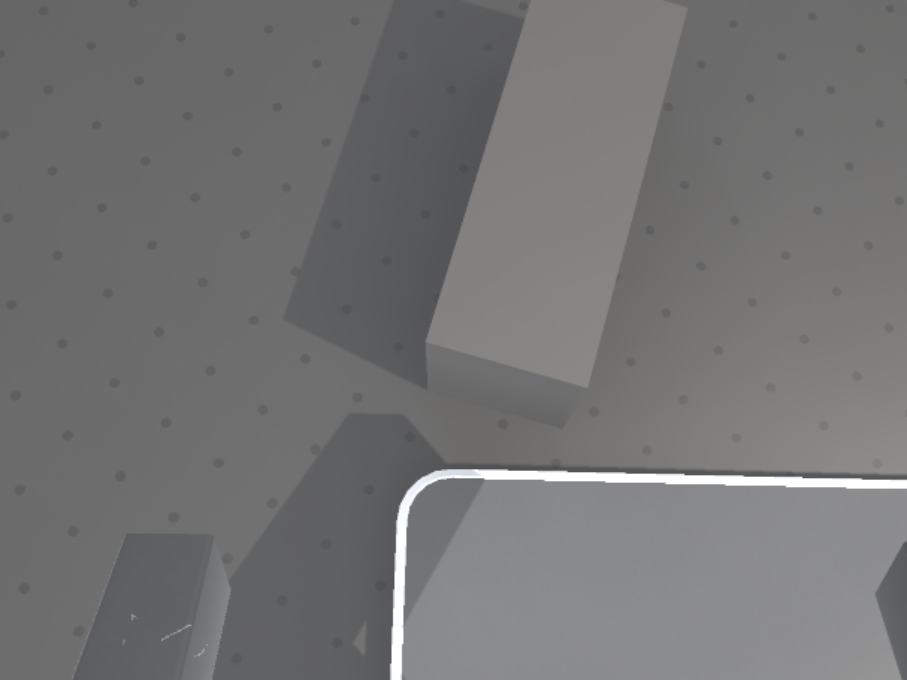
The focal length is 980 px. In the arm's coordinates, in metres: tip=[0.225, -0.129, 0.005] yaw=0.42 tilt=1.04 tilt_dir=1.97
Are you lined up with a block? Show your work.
Block: pixel (553, 206)
Spot straight below the gripper: (513, 590)
Error right in the image ≈ 0.005 m
Error up in the image ≈ 0.066 m
Image right, in the arm's axes = (cos(yaw), sin(yaw)) = (cos(0.42), sin(0.42)) = (0.913, 0.408)
Image up, in the arm's axes = (-sin(yaw), cos(yaw)) = (-0.408, 0.913)
Move = error right × image right + error up × image up = 0.005 × (0.913, 0.408) + 0.066 × (-0.408, 0.913) = (-0.022, 0.062) m
New position = tip + move = (0.225, -0.129) + (-0.022, 0.062) = (0.203, -0.067) m
Distance to move = √((-0.022)² + 0.062²) = 0.066 m
Lined up (within 0.02 m)? 0.066 ≥ 0.02, so no
